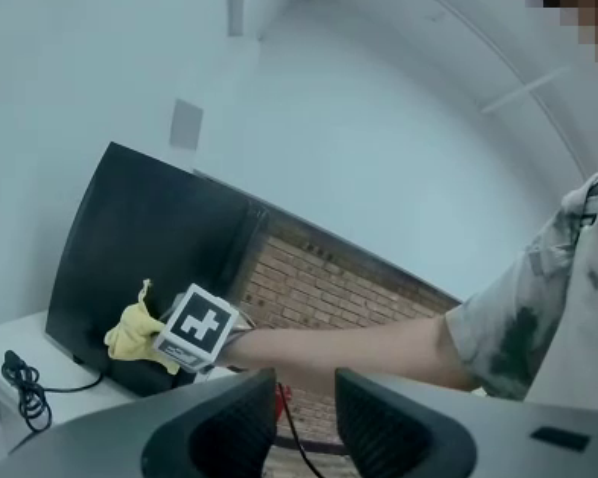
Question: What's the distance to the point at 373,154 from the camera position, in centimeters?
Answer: 135.3 cm

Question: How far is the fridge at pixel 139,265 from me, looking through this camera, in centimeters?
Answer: 39.3 cm

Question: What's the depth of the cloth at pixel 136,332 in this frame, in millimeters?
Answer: 314 mm

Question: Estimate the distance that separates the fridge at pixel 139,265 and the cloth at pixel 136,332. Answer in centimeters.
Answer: 13.4 cm

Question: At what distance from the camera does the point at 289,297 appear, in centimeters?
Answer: 133.2 cm

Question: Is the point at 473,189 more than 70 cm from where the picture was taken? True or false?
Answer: true

